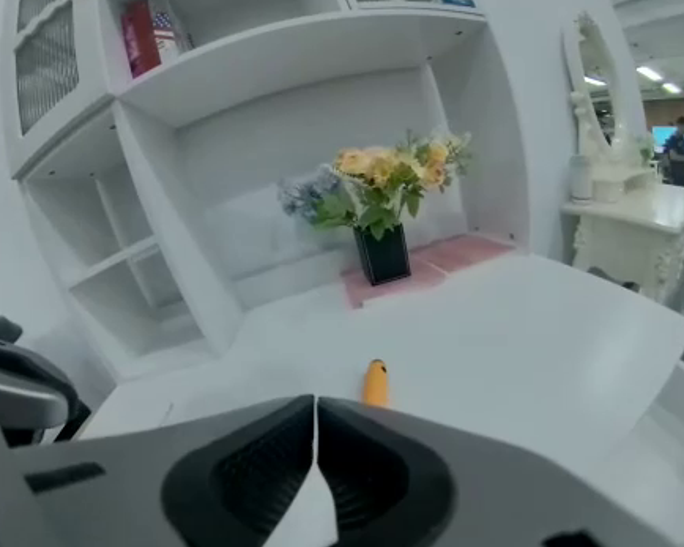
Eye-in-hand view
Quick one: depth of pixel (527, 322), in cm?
I'd say 30 cm.
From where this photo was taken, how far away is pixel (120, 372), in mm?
390 mm, roughly.
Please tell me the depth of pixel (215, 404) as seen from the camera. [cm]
Around 30 cm.
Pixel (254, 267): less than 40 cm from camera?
no
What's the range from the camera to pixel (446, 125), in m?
The depth is 0.60 m.
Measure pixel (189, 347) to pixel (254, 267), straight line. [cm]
Best guess: 26 cm.
